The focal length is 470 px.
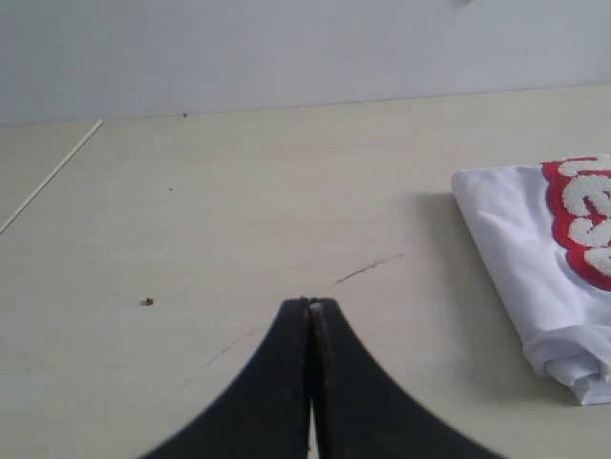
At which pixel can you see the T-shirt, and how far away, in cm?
(520,244), 33.7 cm

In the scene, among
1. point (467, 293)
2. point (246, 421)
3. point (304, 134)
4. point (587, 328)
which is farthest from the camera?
point (304, 134)

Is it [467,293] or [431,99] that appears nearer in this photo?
[467,293]

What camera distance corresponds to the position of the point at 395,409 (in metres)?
0.070

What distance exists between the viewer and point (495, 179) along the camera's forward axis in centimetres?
40.0

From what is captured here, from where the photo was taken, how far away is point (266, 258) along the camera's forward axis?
0.405m

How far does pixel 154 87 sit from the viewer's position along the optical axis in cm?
64.7

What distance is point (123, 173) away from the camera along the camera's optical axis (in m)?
0.555

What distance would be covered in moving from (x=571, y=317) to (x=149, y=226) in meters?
0.362

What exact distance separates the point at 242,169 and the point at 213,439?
48.6 cm

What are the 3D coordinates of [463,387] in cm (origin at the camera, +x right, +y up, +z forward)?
(9.7, -10.9, 28.8)

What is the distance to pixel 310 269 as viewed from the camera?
38.8cm

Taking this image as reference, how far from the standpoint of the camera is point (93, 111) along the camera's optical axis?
669 mm

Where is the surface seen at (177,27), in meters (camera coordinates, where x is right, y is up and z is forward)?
(-0.159, 0.227, 0.595)

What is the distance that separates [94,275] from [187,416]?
175 millimetres

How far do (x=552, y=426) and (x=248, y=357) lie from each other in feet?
0.611

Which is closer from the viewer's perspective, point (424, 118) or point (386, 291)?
point (386, 291)

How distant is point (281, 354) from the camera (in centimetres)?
8.8
